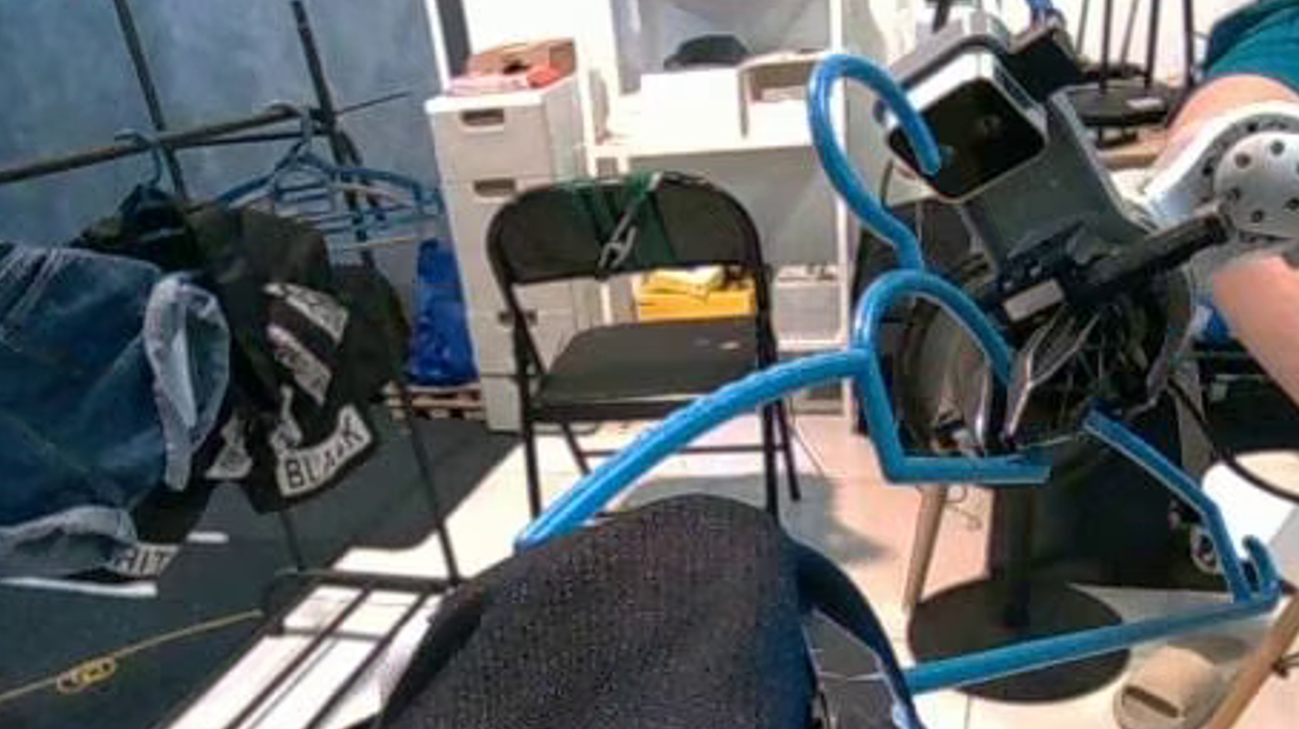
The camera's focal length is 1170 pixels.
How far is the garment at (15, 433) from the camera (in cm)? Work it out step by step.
Actual size ≈ 29.1 cm
Edge pixels: (5, 241), (23, 569)
Size in pixels = √((23 − 5)² + (569 − 241)²) = 328 px
Distance = focal length × actual size / size in pixels = 1170 × 29.1 / 328 = 103.8 cm
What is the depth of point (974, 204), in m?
0.388
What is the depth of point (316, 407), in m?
1.375
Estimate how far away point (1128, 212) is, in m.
0.383
